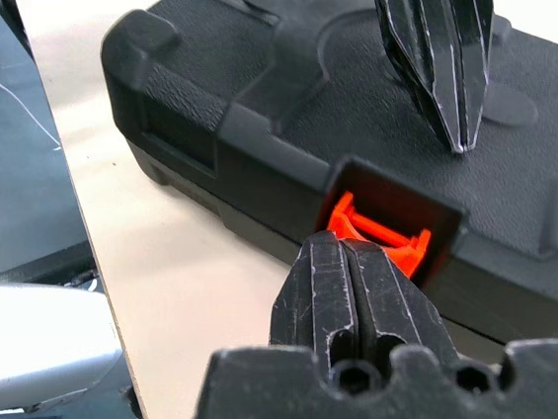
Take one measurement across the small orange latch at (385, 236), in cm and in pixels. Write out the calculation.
Real size ~ 3.0 cm
Edges: (332, 210), (424, 256)
Apparent size = sqrt((424 - 332)**2 + (256 - 210)**2) = 103 px
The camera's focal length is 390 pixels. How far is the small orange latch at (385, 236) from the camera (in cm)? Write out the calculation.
Distance = focal length * real size / apparent size = 390 * 3.0 / 103 = 11.4 cm
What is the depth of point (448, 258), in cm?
11.2
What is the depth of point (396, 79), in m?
0.14
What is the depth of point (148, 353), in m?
0.14
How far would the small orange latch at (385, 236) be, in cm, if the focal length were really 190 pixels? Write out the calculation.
Distance = focal length * real size / apparent size = 190 * 3.0 / 103 = 5.5 cm
